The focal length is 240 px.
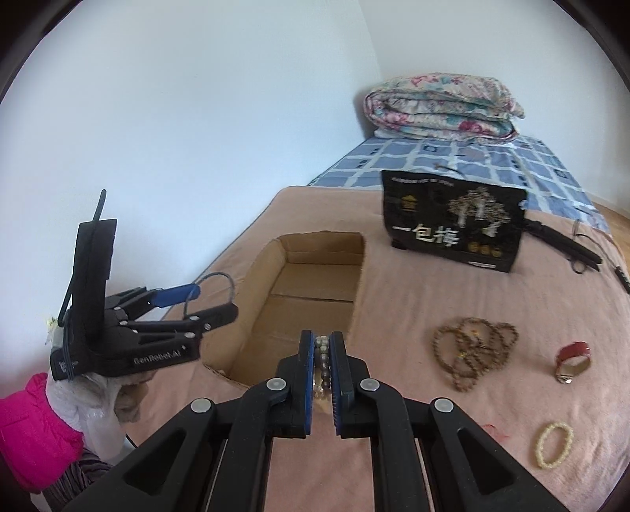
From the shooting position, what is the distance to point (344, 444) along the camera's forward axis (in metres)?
0.216

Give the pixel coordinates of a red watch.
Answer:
(571, 358)

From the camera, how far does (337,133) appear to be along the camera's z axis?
2.870 ft

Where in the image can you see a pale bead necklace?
(322, 355)

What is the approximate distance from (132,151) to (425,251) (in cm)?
58.2

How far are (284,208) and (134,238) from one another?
38.6 cm

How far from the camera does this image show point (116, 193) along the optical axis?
1.056ft

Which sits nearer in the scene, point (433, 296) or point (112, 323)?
point (112, 323)

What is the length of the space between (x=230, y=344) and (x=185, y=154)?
40.8 centimetres

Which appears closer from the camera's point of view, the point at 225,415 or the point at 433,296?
the point at 225,415

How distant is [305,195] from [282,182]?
0.348ft

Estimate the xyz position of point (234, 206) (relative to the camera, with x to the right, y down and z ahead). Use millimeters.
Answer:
(-211, -171, 578)

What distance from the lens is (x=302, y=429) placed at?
0.201 feet

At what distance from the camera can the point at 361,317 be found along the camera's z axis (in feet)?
1.096

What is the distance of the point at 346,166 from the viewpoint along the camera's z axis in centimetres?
83.5

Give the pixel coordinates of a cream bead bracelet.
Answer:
(553, 445)

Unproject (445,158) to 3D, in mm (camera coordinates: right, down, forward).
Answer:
(464, -416, 713)

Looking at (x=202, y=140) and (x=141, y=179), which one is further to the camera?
(x=202, y=140)

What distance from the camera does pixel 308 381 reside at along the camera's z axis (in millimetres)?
81

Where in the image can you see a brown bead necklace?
(473, 351)

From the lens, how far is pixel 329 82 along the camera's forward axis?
0.750m
